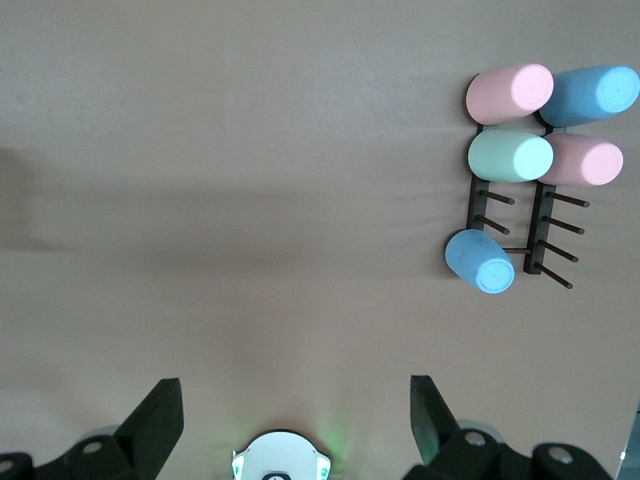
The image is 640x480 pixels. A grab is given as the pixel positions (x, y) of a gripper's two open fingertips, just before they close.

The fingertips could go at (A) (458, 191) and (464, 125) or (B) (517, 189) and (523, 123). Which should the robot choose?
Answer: B

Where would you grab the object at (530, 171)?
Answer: [[505, 185], [531, 127]]

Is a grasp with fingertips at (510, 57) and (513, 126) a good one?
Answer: Yes

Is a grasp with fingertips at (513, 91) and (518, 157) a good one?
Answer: No

